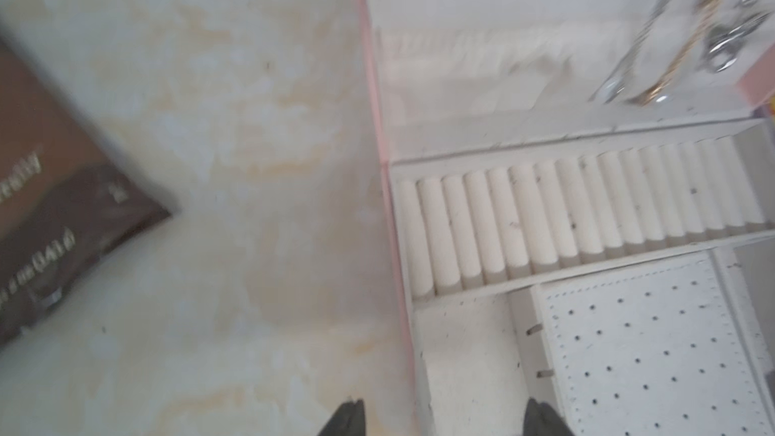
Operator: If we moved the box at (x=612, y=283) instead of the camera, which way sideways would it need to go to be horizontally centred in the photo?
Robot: left
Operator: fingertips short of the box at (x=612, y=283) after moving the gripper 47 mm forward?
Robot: yes
